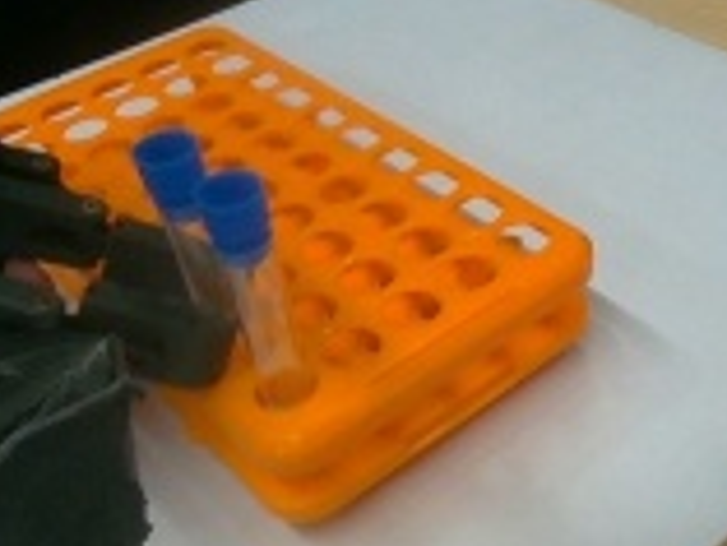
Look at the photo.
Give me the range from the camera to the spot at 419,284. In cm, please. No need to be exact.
Roughly 31 cm.
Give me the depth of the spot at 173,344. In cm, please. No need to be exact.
Roughly 27 cm.
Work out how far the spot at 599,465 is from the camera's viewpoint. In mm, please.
Roughly 302 mm.
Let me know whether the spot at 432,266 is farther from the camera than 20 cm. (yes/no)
Yes.
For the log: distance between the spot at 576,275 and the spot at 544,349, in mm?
Roughly 29 mm.
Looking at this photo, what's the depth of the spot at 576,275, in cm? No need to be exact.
Roughly 31 cm.
